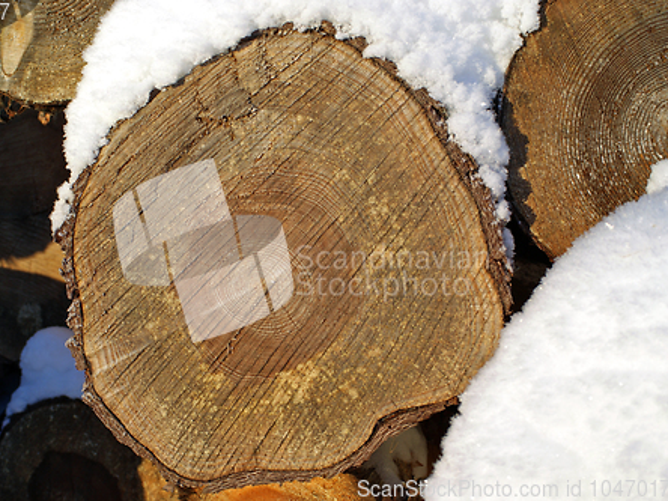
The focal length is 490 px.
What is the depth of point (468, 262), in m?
0.36
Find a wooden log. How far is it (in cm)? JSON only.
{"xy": [297, 267], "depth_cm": 37.2}
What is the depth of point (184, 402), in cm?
38.6
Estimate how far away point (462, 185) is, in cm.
36.4
